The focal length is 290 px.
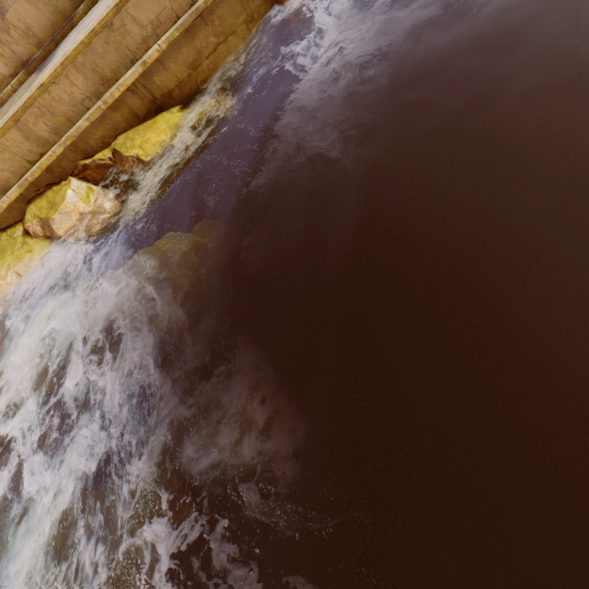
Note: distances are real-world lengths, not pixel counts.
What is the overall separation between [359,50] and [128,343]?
6304mm

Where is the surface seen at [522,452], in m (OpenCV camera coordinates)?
(1.71, 1.18, 2.21)

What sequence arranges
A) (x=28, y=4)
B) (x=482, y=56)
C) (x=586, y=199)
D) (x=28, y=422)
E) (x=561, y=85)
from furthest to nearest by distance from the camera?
1. (x=28, y=4)
2. (x=28, y=422)
3. (x=482, y=56)
4. (x=561, y=85)
5. (x=586, y=199)

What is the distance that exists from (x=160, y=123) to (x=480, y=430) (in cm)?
682

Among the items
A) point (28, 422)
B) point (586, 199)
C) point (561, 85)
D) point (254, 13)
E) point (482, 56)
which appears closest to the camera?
point (586, 199)

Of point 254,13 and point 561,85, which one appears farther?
point 254,13

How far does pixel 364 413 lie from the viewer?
2.82 m

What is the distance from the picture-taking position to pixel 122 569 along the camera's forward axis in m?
2.72

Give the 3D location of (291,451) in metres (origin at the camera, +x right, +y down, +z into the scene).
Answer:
(-0.03, 1.58, 2.97)

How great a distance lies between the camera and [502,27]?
395cm

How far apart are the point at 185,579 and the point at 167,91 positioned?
717 centimetres

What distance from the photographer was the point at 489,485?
7.27 ft

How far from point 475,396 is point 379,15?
6707mm

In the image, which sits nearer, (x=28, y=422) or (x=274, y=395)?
(x=274, y=395)

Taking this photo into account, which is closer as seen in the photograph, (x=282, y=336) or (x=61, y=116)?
(x=282, y=336)

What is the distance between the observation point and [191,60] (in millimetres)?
5352

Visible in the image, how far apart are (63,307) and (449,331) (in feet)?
20.7

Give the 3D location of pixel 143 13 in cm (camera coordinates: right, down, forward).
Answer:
(-242, -449, 470)

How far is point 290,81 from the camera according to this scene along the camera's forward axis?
5977mm

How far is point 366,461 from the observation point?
8.70ft

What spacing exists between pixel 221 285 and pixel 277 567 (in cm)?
303

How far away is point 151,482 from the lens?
10.1ft

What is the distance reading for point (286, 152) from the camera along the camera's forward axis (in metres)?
5.07
